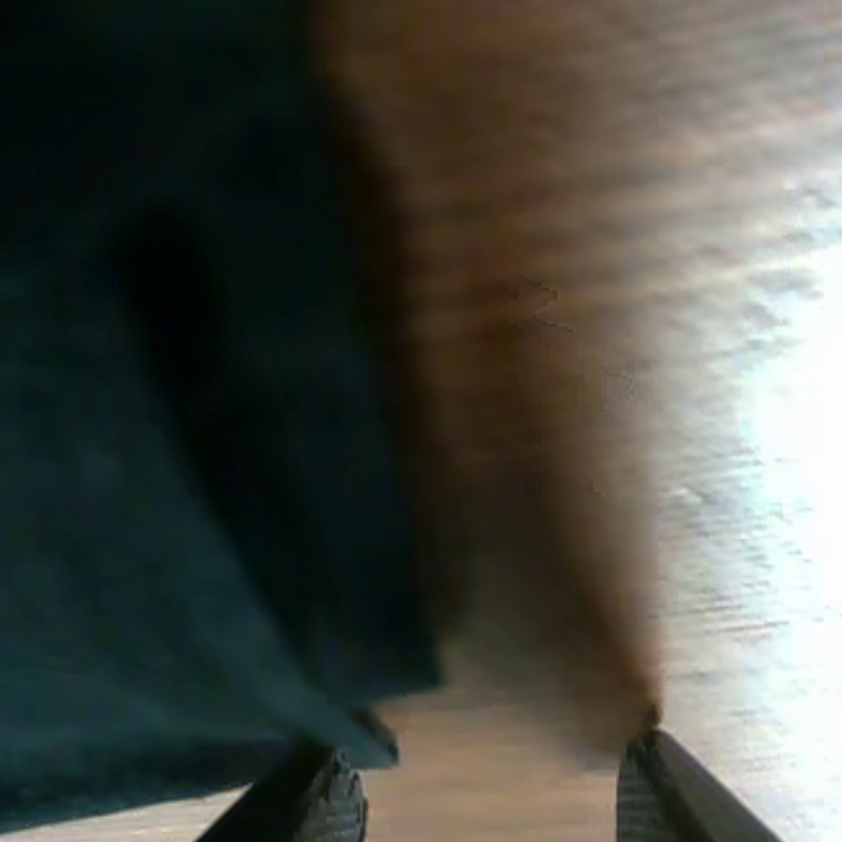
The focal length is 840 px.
Prompt: Say whether the dark fabric at 40,581 is left of the gripper. True or false?
Response: True

